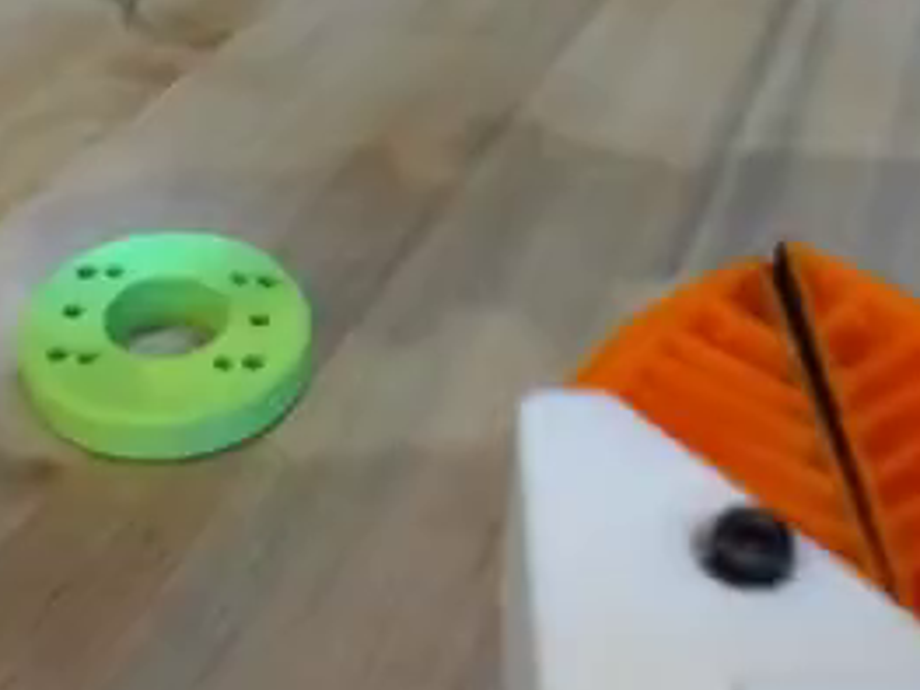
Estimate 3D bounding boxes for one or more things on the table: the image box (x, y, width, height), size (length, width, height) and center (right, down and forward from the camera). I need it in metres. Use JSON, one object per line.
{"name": "green plastic ring", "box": [17, 231, 294, 231], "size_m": [0.084, 0.080, 0.021], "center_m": [-0.090, 0.003, 0.395]}

